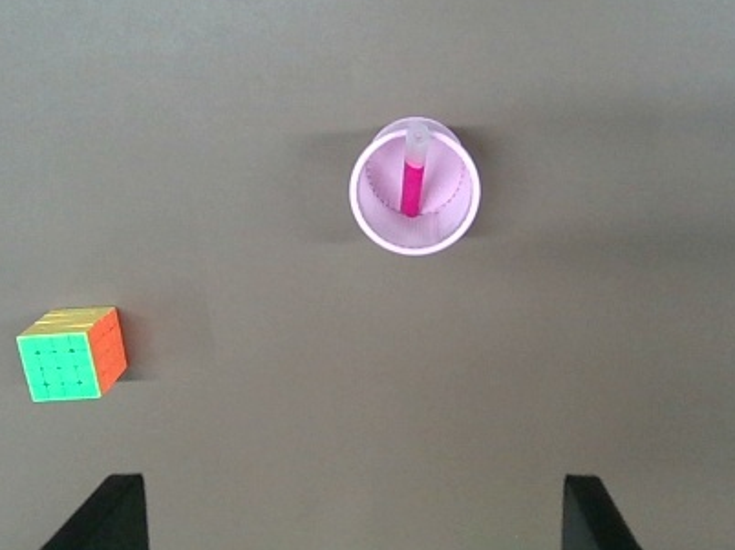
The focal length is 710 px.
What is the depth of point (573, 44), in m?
0.554
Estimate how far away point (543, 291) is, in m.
0.614
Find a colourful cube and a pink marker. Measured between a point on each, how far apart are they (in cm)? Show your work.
Colourful cube: at (72, 351), depth ≈ 57.7 cm
Pink marker: at (417, 132), depth ≈ 47.5 cm
Gap across the image ≈ 32.3 cm
Depth gap = 57.7 - 47.5 = 10.2 cm
Distance = sqrt(gap across the image^2 + depth gap^2) = sqrt(32.3^2 + 10.2^2) = 33.9 cm
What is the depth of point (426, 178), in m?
0.577
